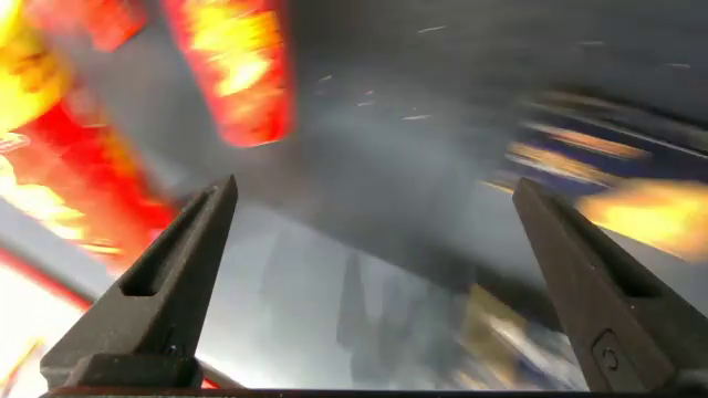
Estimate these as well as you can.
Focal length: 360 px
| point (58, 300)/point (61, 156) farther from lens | point (58, 300) |
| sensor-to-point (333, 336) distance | 30 cm |
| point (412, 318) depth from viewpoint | 30 cm |
